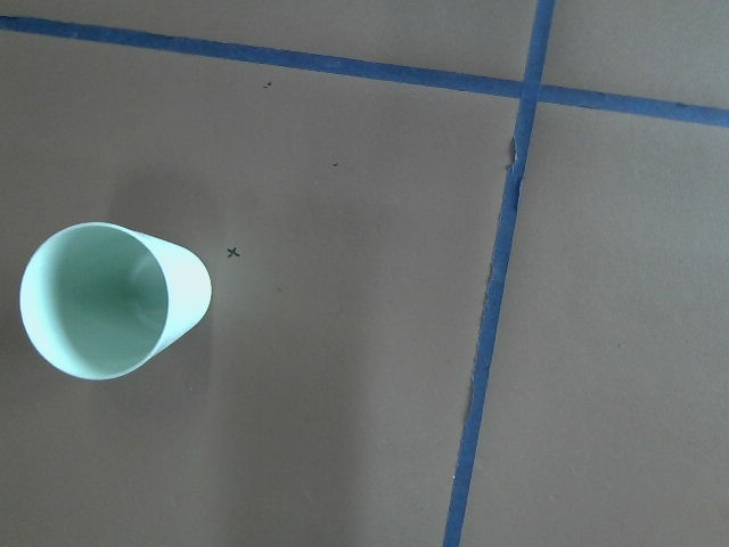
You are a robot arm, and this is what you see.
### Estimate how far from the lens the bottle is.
I'd need a view that shows the bottle, and this one doesn't.

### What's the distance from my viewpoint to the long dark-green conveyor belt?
I can't answer that: there isn't a long dark-green conveyor belt in the photo.

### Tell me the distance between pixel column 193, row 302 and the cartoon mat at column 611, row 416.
I can't see the cartoon mat here.

